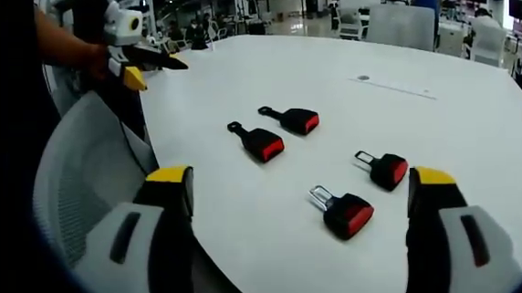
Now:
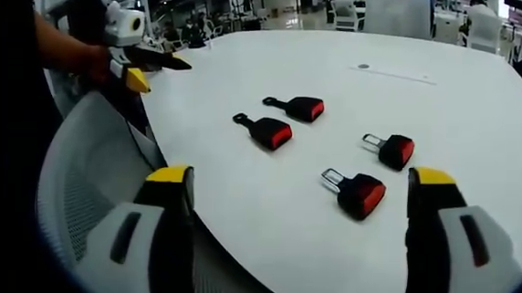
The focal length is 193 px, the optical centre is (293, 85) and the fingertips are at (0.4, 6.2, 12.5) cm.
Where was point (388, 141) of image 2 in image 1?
[381, 160]
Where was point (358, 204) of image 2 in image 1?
[344, 224]
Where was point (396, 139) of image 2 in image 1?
[389, 158]
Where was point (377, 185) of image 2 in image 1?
[364, 206]
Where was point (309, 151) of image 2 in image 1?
[301, 165]
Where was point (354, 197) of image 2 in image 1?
[340, 217]
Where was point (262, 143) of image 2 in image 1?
[254, 155]
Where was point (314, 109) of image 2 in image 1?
[308, 122]
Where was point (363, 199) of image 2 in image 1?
[349, 219]
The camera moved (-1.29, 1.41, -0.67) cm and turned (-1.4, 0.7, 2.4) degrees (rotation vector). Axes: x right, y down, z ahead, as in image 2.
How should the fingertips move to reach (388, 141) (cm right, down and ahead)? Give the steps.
Same point in image 1: (381, 160)
Lens distortion: too large to triangulate
Estimated depth ~ 26.4 cm
Right of the camera ~ 14.6 cm
Down from the camera ~ 8.7 cm
Offset = (right, down, depth) - fingertips = (14.6, 8.7, 26.4) - (0.4, 6.2, 12.5) = (14.2, 2.5, 13.9) cm
Between the fingers? no
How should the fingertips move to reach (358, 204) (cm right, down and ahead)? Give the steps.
Same point in image 1: (344, 224)
Lens distortion: too large to triangulate
Estimated depth ~ 18.0 cm
Right of the camera ~ 7.3 cm
Down from the camera ~ 13.6 cm
Offset = (right, down, depth) - fingertips = (7.3, 13.6, 18.0) - (0.4, 6.2, 12.5) = (6.9, 7.4, 5.5) cm
Between the fingers? no
